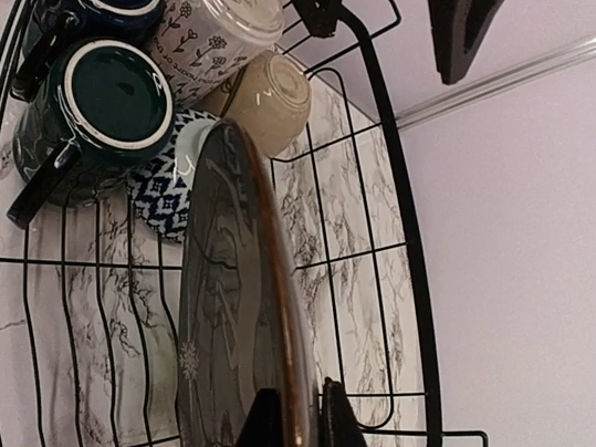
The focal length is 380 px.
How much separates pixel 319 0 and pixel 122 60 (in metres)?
0.113

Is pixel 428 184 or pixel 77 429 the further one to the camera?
pixel 428 184

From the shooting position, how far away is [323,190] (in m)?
0.501

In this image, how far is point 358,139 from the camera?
61.0 cm

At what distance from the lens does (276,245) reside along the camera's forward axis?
0.299 feet

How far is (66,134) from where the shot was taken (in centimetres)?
15.6

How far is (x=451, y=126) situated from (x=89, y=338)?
70.4 centimetres

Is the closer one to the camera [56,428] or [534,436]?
[56,428]

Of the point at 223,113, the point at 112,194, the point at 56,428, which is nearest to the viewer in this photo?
the point at 56,428

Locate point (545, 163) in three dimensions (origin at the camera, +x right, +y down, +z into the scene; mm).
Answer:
(427, -100, 555)

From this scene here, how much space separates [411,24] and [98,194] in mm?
546

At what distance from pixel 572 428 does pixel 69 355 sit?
0.635 metres

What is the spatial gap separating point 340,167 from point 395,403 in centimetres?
36.4

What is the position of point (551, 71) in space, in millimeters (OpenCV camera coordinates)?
(483, -282, 572)

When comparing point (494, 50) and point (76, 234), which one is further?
point (494, 50)

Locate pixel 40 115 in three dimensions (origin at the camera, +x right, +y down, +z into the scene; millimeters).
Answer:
(-135, -56, 163)

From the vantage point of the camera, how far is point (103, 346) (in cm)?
24.5

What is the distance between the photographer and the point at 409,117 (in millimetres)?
757

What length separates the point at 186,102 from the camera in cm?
29.9

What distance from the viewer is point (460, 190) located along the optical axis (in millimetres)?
656

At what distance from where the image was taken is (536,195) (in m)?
0.555

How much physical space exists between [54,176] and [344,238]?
0.399 metres

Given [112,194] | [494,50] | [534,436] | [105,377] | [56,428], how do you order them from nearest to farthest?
1. [56,428]
2. [105,377]
3. [112,194]
4. [534,436]
5. [494,50]
